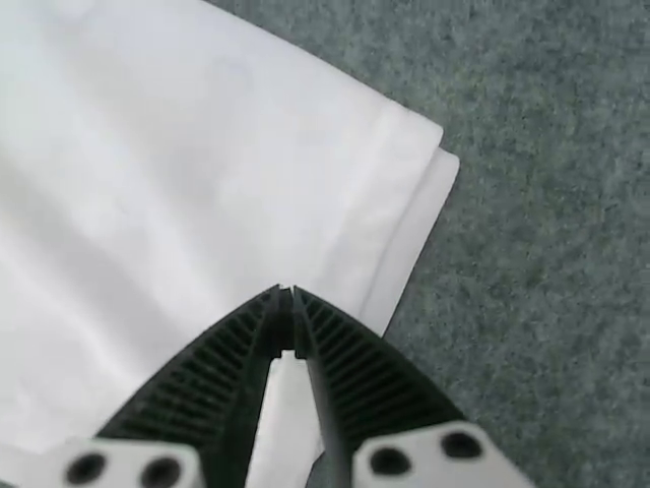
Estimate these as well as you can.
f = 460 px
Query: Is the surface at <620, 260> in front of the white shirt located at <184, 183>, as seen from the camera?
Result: No
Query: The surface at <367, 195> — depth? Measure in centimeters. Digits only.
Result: 14.6
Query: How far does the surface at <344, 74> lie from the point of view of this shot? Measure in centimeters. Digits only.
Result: 14.3
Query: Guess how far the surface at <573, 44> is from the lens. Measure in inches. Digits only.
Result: 6.1
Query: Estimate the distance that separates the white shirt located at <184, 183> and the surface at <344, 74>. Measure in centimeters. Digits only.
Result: 5.9
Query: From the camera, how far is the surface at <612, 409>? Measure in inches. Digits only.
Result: 6.5
